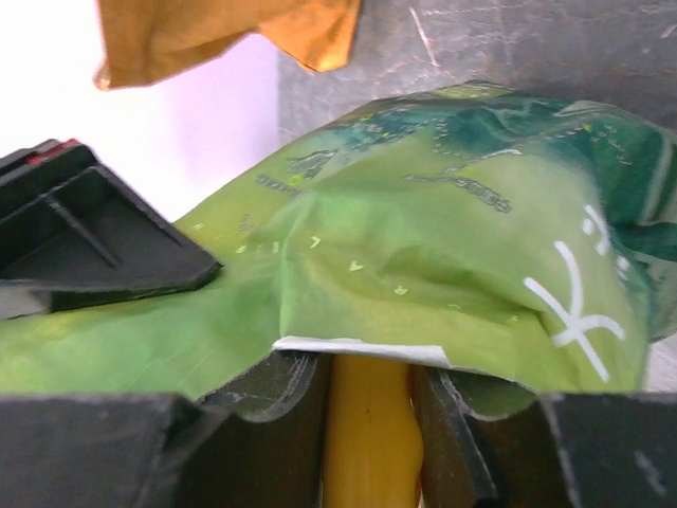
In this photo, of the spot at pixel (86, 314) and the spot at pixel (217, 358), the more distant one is the spot at pixel (86, 314).
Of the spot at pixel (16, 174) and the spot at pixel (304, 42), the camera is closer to the spot at pixel (16, 174).
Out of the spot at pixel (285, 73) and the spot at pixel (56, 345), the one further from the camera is the spot at pixel (285, 73).
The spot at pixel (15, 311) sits 17 cm from the camera.
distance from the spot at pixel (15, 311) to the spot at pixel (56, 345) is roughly 4 cm
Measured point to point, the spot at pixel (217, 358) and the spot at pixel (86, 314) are 6 cm apart.
